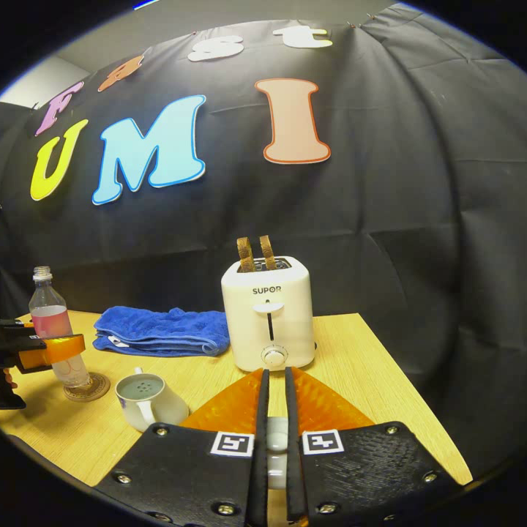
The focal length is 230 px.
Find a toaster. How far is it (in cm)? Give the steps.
Location: (268, 293)
Endpoints: (226, 318), (311, 310)
Size in pixels = sqrt((311 - 226)**2 + (318 - 310)**2) = 85 px
Physical size ~ 11.6 cm
Depth = focal length * physical size / size in pixels = 230 * 11.6 / 85 = 31.4 cm
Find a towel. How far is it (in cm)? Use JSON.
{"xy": [137, 331], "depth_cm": 41.1}
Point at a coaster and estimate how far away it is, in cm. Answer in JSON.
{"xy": [102, 381], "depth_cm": 25.6}
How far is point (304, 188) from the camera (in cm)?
49.8
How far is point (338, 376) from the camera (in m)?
0.288
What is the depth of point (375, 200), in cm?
47.8
